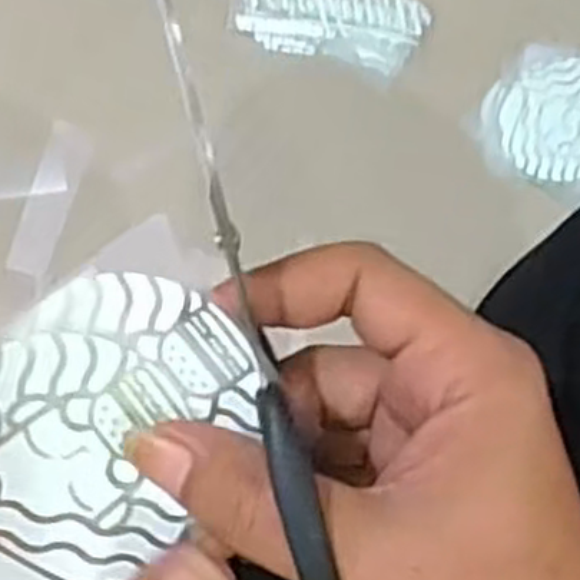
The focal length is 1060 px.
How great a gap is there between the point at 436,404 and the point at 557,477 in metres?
0.036

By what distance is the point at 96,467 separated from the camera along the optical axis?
27.3 cm

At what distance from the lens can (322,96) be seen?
2.084 ft

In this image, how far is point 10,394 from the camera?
265 mm

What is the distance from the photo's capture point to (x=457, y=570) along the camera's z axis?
0.250 metres

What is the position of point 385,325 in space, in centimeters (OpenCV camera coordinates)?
(2.5, 0.9, 27.3)

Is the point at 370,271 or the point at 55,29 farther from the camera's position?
the point at 55,29

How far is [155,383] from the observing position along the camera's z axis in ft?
0.904

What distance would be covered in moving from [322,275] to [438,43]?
1.353 ft

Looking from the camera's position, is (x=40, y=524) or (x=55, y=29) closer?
(x=40, y=524)

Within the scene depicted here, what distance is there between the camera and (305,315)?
279 mm

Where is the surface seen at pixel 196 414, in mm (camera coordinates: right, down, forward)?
(-24, 33, 278)

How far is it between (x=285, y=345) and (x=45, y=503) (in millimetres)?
79

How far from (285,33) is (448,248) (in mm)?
171

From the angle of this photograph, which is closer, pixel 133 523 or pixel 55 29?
pixel 133 523

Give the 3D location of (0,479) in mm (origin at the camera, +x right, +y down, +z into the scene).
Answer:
(-70, 46, 265)

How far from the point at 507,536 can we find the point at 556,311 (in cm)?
12.4

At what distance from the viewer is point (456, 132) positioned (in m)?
0.627

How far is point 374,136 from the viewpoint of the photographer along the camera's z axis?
2.048ft

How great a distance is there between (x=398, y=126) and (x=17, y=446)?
40.8 cm

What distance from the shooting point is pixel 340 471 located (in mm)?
305
